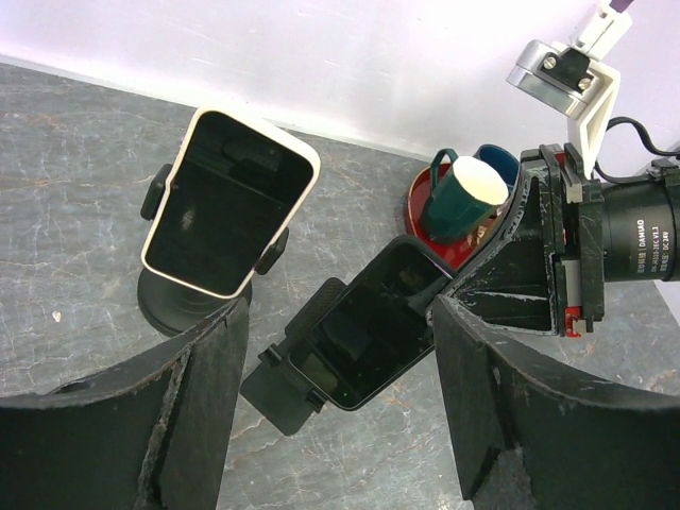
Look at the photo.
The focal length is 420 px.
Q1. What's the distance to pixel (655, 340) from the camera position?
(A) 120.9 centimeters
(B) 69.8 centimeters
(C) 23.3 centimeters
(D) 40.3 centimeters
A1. (B)

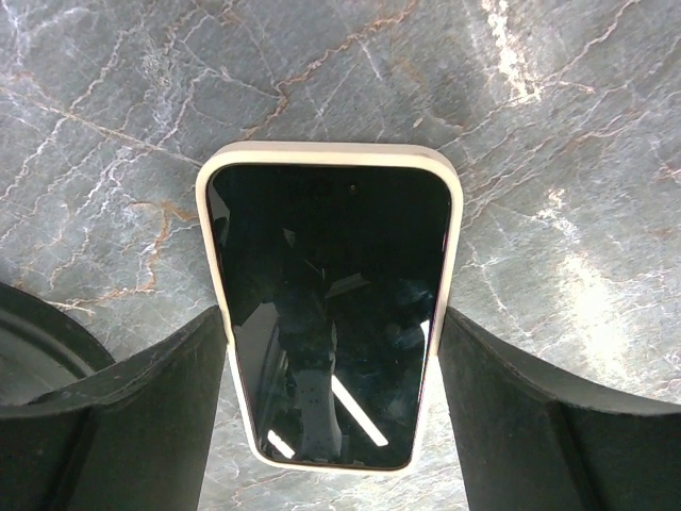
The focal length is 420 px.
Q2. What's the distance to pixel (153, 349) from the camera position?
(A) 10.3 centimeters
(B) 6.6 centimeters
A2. (A)

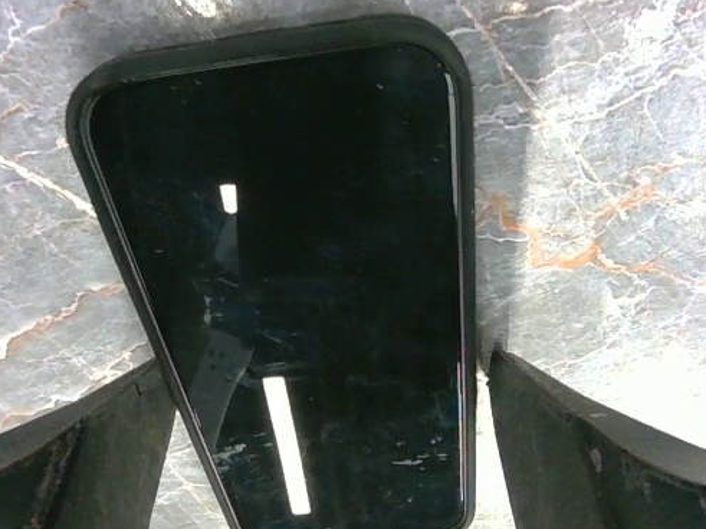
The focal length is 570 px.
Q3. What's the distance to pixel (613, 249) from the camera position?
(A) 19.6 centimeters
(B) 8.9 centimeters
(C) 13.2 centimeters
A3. (C)

